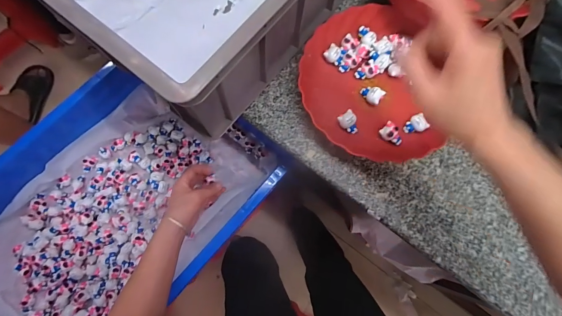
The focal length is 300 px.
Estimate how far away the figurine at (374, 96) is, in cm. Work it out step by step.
Edges: (361, 89), (379, 103)
True size: about 3.5 cm
Size in pixels = sqrt((379 - 361)^2 + (103 - 89)^2) = 23 px
Distance = focal length * true size / size in pixels = 300 * 3.5 / 23 = 45.7 cm
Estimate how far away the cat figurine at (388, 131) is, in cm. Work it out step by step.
Edges: (383, 126), (400, 143)
True size: about 3.7 cm
Size in pixels = sqrt((400 - 383)^2 + (143 - 126)^2) = 24 px
Distance = focal length * true size / size in pixels = 300 * 3.7 / 24 = 46.2 cm
